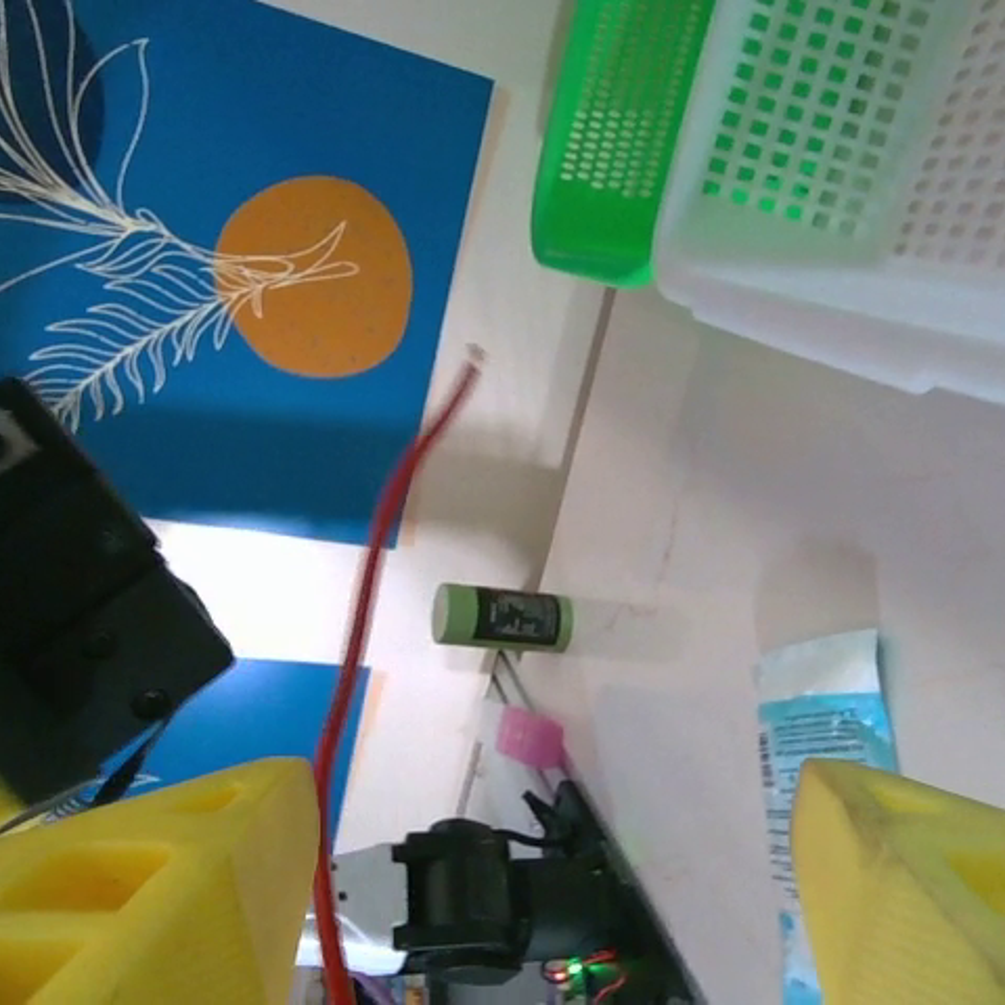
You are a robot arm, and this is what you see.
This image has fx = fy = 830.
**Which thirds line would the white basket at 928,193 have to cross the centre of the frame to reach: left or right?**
left

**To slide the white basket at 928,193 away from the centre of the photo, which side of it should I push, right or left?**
left

